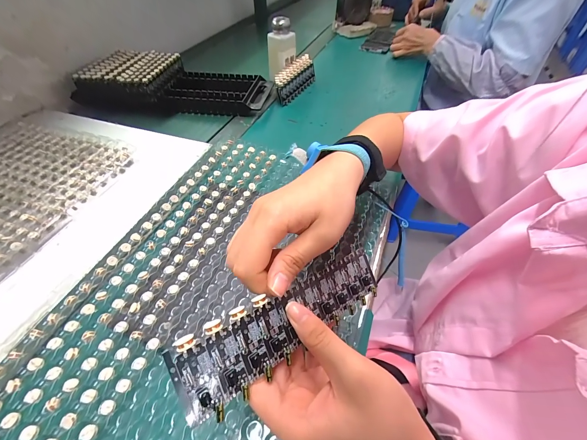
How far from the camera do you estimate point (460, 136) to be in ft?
0.830

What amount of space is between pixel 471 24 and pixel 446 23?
4.45 inches

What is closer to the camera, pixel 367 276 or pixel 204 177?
pixel 367 276

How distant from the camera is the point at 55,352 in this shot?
0.239 m

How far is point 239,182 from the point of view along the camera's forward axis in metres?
0.391

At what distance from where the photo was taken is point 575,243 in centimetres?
14.1

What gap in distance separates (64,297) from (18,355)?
0.183 feet

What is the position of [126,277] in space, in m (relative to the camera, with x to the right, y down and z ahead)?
(-0.189, 0.065, 0.290)

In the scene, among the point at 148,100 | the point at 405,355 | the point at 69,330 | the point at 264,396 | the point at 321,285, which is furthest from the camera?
the point at 148,100

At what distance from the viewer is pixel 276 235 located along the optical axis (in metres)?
0.164

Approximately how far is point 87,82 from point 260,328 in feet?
2.181

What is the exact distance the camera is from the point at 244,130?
52.9 centimetres

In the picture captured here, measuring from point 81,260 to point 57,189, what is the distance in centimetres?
15.7

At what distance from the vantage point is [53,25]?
1.779 ft

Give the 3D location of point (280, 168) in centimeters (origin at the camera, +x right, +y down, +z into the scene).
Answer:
(-2.1, -8.3, 41.4)

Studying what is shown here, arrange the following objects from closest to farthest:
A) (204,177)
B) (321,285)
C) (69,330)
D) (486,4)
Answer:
(321,285) < (69,330) < (204,177) < (486,4)

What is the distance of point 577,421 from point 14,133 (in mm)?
785

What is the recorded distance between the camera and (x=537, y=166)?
205 mm

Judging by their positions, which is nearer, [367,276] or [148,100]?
[367,276]

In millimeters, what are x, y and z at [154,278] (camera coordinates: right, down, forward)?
(-160, 67, 295)

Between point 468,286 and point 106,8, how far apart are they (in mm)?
1045

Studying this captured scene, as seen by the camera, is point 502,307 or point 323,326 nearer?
point 323,326

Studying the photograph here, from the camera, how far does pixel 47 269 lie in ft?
0.942
